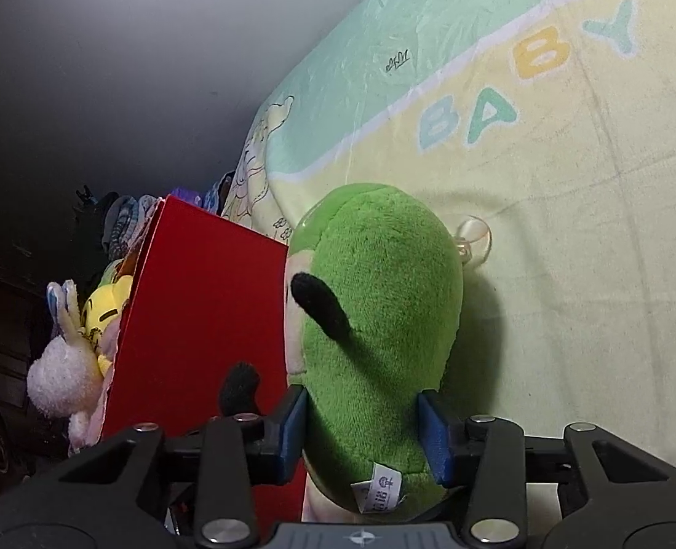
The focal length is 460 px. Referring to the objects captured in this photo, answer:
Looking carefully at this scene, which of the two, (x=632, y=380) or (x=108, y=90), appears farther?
(x=108, y=90)

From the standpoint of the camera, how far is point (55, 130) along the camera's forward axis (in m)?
0.841

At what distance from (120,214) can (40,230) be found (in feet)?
2.591

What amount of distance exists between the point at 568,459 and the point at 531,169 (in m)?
0.156

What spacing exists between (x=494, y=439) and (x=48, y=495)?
8.3 cm

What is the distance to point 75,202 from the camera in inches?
45.81

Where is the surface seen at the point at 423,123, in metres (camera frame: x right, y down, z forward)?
(0.056, -0.101, 0.292)

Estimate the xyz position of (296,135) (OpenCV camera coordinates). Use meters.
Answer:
(-0.047, -0.156, 0.498)

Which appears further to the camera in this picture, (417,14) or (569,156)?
(417,14)

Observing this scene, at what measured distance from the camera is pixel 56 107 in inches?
30.18

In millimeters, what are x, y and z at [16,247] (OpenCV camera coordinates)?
(-1371, -123, 1603)

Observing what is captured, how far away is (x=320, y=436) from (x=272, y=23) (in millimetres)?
592

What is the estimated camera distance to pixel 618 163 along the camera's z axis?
0.518ft

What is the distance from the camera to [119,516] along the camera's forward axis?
5.6 cm

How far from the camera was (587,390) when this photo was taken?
0.463 ft

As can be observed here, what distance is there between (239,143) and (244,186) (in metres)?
0.281

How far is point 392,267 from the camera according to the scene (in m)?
0.132

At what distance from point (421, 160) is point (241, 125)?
586 mm

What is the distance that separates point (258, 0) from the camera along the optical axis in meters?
0.524

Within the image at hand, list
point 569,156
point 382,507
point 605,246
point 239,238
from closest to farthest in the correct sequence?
point 382,507, point 605,246, point 569,156, point 239,238

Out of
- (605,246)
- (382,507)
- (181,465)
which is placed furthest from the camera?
(605,246)

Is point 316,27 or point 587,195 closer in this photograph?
point 587,195

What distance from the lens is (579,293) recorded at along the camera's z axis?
15.8 centimetres
